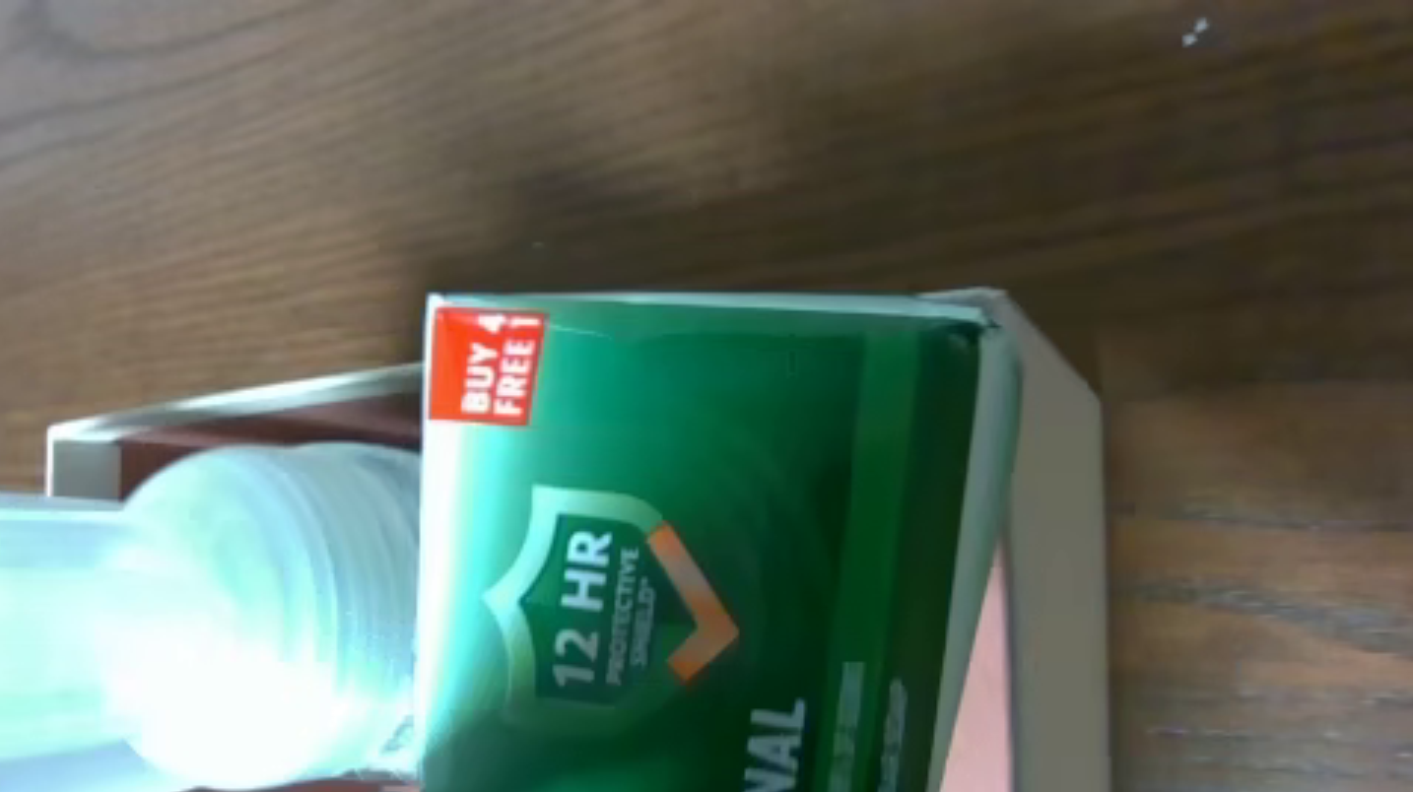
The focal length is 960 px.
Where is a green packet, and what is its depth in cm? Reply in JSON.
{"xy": [716, 459], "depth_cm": 7.8}
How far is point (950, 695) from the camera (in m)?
0.080
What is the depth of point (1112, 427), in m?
0.177
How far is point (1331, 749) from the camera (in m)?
0.159
